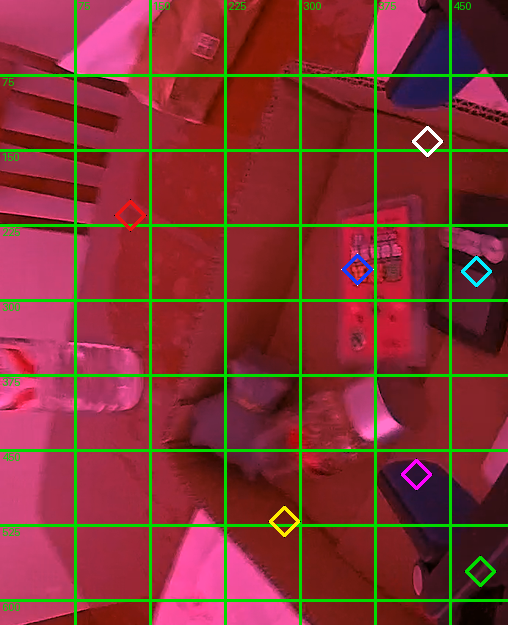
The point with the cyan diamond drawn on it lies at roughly 23.7cm from the camera.
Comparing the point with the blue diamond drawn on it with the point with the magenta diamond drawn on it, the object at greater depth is the point with the blue diamond drawn on it.
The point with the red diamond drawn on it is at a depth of 52.4cm.
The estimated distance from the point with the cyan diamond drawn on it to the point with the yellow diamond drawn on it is 18.5cm.
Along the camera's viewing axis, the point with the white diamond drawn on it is 27.4cm out.
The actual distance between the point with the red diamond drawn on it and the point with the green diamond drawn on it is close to 49.9cm.
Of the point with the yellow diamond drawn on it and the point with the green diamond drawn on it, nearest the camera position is the point with the green diamond drawn on it.
